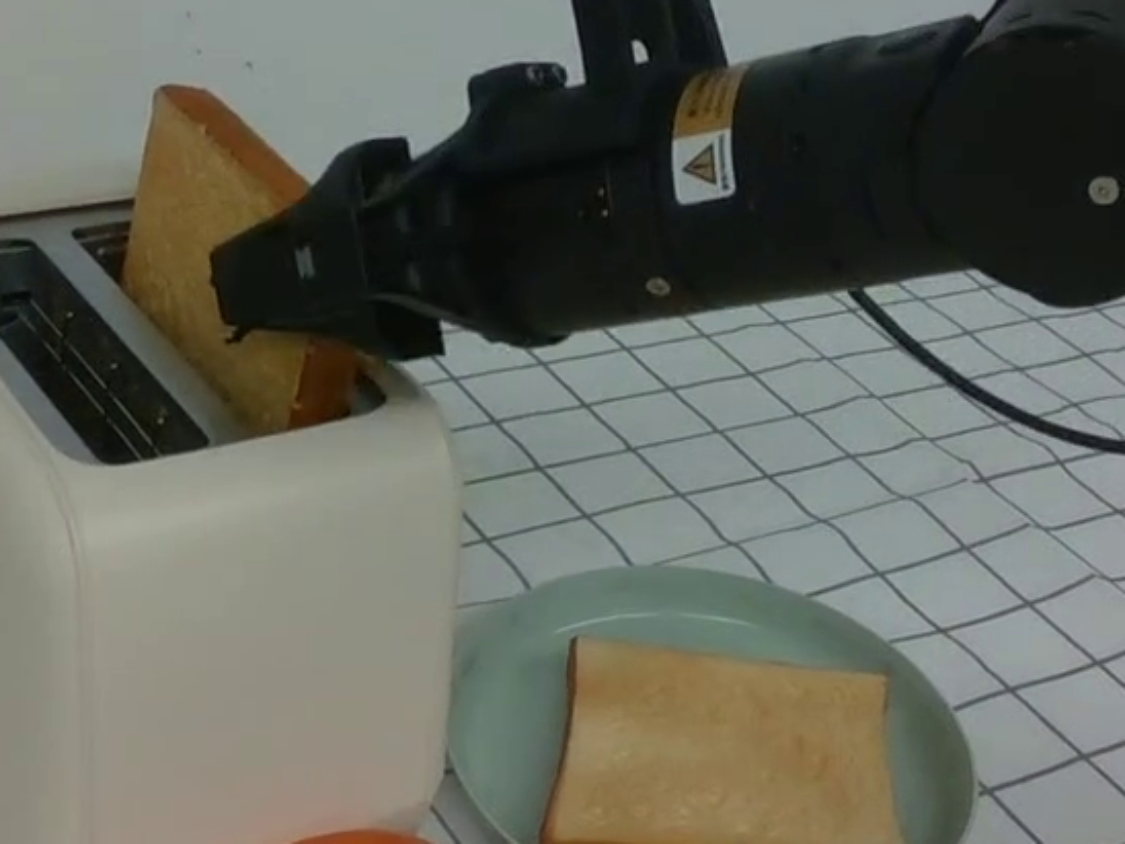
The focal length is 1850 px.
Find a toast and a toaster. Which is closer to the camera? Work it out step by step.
Toast: pixel (719, 793), depth ≈ 58.4 cm
Toaster: pixel (144, 588), depth ≈ 46.5 cm
Compare the depths: 46.5 < 58.4
Answer: toaster
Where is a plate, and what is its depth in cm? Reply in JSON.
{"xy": [655, 604], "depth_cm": 71.0}
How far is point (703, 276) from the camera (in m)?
0.417
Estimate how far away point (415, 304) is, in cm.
46.4
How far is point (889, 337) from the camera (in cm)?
94.7
